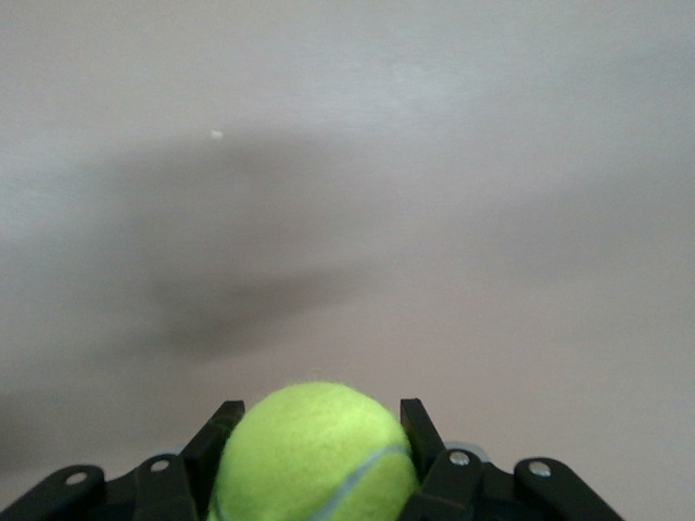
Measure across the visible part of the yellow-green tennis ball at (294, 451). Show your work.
True size ≈ 5.5 cm
Edge pixels: (224, 451), (409, 451)
Size in the image = 409 - 224 = 185 px
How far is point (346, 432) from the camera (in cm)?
11.6
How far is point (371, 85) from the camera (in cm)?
30.8
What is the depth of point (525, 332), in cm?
37.9
